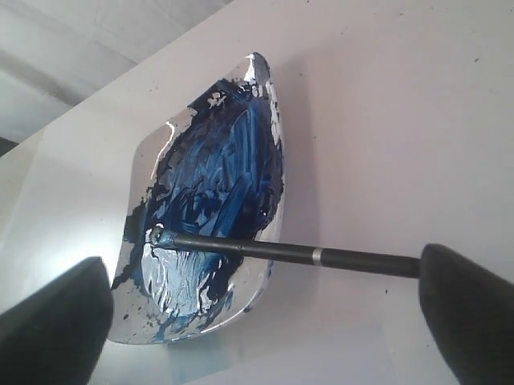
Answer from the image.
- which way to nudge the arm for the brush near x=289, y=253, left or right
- right
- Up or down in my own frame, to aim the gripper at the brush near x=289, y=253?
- down
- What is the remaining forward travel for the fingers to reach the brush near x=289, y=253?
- approximately 8.7 centimeters
